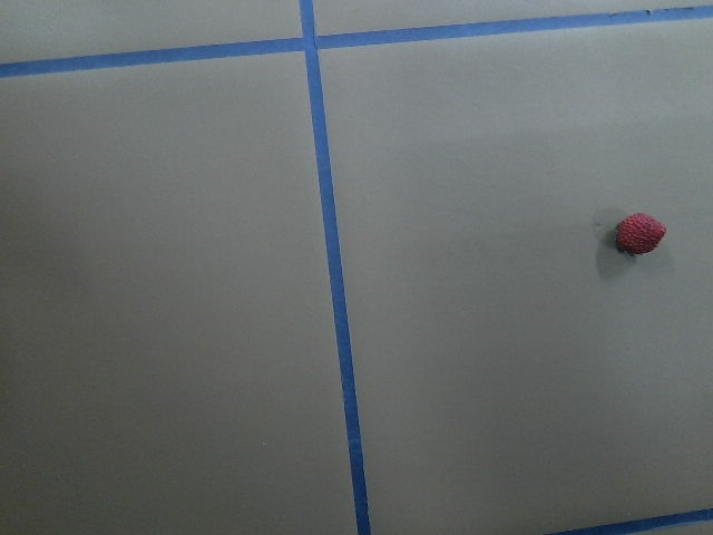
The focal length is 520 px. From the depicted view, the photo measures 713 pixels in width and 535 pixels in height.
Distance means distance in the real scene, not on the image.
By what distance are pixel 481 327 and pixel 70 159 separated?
32.6 cm

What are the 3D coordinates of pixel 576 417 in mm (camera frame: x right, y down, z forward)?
(169, 113, 399)

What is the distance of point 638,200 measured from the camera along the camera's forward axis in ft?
1.318

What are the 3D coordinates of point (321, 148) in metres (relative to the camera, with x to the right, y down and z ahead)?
(-0.026, -0.090, 0.385)

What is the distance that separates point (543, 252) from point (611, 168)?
0.276 feet

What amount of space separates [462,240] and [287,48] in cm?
19.3

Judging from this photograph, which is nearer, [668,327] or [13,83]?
[13,83]

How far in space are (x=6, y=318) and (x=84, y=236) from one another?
8.1 centimetres

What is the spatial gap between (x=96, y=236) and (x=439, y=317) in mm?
259

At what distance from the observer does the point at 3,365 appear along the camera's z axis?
0.372 metres

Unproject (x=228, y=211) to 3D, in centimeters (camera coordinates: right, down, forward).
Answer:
(-9.4, -4.4, 38.1)

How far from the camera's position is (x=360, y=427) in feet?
1.275

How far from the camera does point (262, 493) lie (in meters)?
0.385

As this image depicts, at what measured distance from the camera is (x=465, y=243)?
1.287ft

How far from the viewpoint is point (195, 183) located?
1.245 ft

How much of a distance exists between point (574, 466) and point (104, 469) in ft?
1.157

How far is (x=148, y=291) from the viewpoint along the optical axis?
1.241 feet

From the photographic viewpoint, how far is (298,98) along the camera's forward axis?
383 millimetres

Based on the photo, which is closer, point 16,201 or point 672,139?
point 16,201

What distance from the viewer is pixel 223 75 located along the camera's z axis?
0.380m
